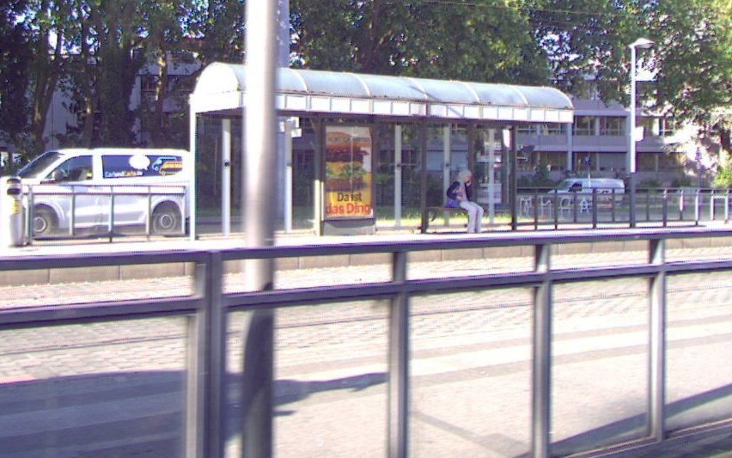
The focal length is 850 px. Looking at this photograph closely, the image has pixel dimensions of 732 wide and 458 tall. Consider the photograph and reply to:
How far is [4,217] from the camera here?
12317 millimetres

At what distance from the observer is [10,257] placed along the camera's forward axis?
1045 cm

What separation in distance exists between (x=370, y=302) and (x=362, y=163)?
8.00 meters

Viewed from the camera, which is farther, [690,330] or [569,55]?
[569,55]

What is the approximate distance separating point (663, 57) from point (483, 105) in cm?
4180

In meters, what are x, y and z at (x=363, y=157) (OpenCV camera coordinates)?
(-0.07, -1.40, 17.41)

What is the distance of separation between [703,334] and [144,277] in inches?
277

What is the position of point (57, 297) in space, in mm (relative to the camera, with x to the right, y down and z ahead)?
(-3506, 771, 9332)

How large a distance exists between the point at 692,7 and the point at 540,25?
48.3 feet

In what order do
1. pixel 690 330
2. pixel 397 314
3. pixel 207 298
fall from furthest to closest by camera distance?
pixel 207 298 → pixel 397 314 → pixel 690 330

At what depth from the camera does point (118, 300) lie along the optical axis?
9.26 meters

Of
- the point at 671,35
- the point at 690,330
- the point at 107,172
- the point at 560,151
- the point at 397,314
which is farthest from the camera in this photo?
the point at 560,151

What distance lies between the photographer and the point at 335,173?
1700 centimetres

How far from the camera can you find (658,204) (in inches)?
943

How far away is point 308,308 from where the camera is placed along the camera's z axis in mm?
9040

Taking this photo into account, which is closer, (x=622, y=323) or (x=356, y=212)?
(x=622, y=323)

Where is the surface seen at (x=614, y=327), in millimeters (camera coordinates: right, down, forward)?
(1821, 694, 6784)

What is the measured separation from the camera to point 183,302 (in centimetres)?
946

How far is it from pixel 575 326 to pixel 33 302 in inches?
220

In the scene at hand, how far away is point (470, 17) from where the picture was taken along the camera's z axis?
30.3 m

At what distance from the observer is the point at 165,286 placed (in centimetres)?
1037

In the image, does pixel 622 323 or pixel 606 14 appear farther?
pixel 606 14

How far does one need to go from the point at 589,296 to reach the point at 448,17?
2139 centimetres
